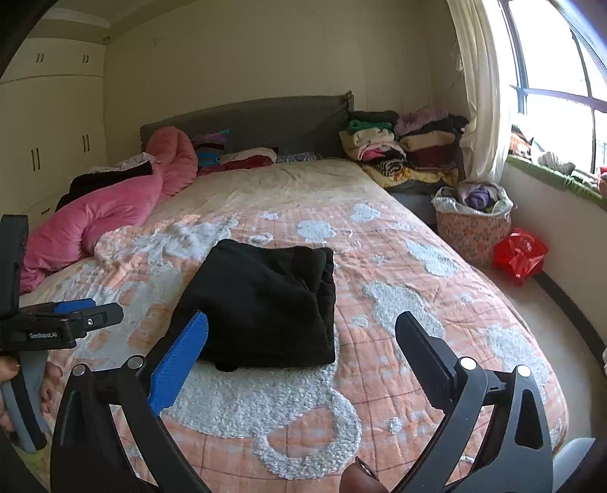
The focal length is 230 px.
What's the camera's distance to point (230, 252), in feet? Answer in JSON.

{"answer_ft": 1.2}

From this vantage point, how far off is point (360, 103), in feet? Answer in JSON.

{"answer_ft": 6.3}

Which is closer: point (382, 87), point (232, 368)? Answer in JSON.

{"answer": "point (232, 368)"}

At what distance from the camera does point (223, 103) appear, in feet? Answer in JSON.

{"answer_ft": 6.2}

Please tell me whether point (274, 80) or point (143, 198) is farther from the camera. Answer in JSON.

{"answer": "point (274, 80)"}

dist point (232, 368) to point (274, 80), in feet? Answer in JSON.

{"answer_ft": 7.8}

